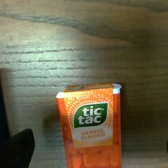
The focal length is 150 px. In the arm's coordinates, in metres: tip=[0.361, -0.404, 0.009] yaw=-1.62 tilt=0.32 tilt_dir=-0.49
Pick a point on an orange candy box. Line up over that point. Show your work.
Orange candy box: pixel (90, 127)
Spot straight below the gripper: (98, 140)
Error right in the image ≈ -0.006 m
Error up in the image ≈ 0.012 m
Image right, in the arm's axes = (cos(yaw), sin(yaw)) = (cos(-1.62), sin(-1.62)) = (-0.049, -0.999)
Image up, in the arm's axes = (-sin(yaw), cos(yaw)) = (0.999, -0.049)
Move = error right × image right + error up × image up = -0.006 × (-0.049, -0.999) + 0.012 × (0.999, -0.049) = (0.012, 0.005) m
New position = tip + move = (0.361, -0.404) + (0.012, 0.005) = (0.373, -0.399) m
Length of the move = √(0.012² + 0.005²) = 0.013 m
Lined up already (within 0.02 m)? 0.013 < 0.02, so yes
